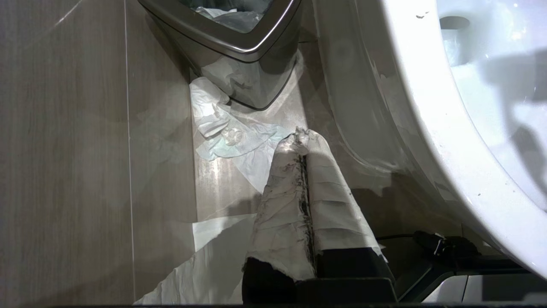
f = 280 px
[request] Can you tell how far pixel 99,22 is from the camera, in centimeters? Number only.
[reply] 33.6
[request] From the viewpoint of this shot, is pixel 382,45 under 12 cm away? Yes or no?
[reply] no
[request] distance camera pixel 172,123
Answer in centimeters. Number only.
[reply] 53.8
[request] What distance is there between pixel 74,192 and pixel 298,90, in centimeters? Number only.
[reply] 50.0
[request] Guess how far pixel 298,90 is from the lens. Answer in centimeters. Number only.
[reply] 66.2
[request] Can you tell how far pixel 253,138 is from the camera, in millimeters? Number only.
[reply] 636
